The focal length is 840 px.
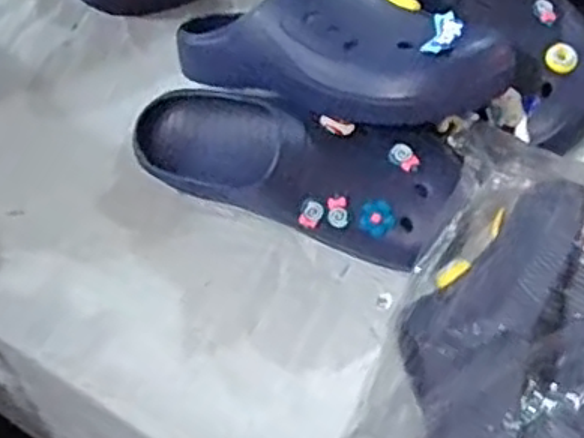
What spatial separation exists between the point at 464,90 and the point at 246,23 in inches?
7.18

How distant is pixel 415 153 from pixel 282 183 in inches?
4.22

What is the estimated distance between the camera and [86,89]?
814 mm

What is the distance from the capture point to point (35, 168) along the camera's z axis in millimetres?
733

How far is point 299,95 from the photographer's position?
0.652 meters

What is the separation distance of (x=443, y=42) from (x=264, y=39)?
14.8 centimetres

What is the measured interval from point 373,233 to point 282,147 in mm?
90

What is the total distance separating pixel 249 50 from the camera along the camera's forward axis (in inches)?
26.21

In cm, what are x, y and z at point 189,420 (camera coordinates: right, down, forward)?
(-6.9, 13.6, 57.8)

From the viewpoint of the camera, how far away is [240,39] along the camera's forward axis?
0.668 meters

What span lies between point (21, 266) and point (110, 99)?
21.7cm

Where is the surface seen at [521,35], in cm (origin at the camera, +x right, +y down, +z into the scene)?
(19.1, -15.3, 68.4)

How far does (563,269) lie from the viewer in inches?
19.86

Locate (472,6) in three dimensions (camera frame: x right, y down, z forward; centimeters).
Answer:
(15.0, -17.7, 68.5)

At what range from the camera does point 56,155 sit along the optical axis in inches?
29.49

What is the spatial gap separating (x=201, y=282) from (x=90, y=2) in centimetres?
39.9

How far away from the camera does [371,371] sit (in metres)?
0.578

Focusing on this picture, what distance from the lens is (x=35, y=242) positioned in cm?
67.3
